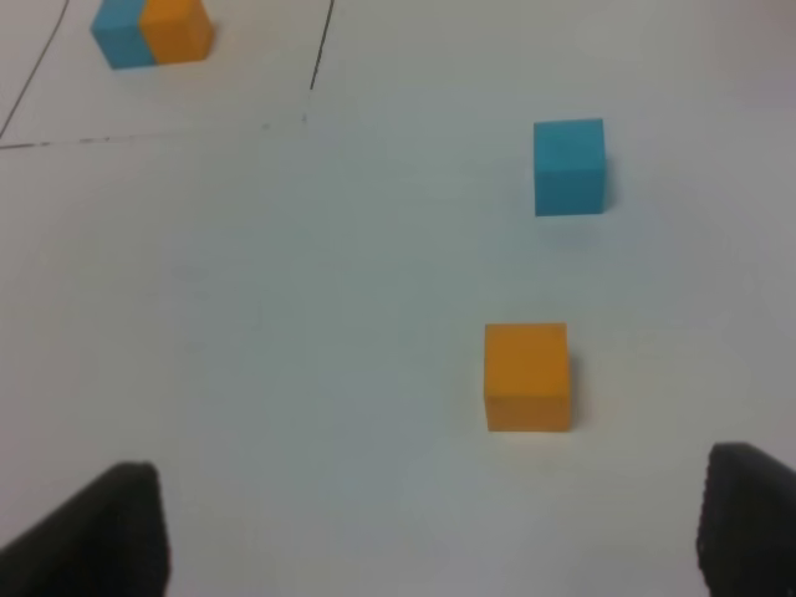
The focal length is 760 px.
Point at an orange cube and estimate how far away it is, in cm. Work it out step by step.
Location: (175, 27)
Opposite edges: (142, 32), (213, 32)
Span in pixels = 213 - 142 = 71 px
True span: about 5.6 cm
Depth = focal length * true span / span in pixels = 760 * 5.6 / 71 = 59.9 cm
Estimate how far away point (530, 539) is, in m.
0.34
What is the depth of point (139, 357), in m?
0.43
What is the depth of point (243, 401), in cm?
40.5
